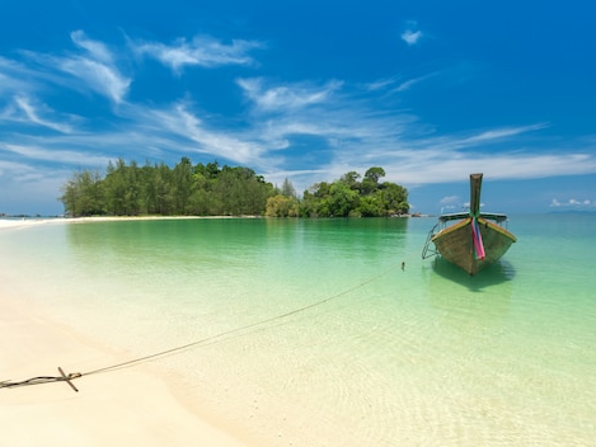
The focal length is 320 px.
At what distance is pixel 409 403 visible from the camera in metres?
3.74

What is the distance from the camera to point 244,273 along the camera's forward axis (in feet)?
37.9

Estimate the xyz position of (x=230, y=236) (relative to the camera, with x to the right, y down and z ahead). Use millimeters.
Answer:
(-5817, 1205, 27833)

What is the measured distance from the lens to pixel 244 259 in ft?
48.7

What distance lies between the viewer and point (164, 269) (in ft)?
39.6

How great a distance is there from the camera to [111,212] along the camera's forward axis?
245 ft

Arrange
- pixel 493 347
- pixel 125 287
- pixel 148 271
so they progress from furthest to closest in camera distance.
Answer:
1. pixel 148 271
2. pixel 125 287
3. pixel 493 347

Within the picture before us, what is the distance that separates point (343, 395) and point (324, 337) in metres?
1.91

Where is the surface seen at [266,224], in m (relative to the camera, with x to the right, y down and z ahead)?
(-5.16, 0.20, 52.47)

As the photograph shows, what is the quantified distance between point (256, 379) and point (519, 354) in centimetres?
416

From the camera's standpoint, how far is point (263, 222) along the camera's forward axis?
57134 millimetres

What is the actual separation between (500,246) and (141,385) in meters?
12.3

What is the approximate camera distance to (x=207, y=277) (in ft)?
35.2

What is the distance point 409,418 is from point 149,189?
80.9 metres

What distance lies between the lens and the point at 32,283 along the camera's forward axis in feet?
31.2

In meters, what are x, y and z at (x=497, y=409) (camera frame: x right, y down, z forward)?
(2.27, 2.13, 3.64)

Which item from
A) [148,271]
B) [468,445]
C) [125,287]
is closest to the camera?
[468,445]

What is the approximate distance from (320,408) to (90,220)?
71.2 m

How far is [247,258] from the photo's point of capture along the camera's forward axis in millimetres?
15263

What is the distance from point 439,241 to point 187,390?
11.1 metres

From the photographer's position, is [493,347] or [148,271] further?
[148,271]

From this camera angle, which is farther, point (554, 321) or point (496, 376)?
point (554, 321)
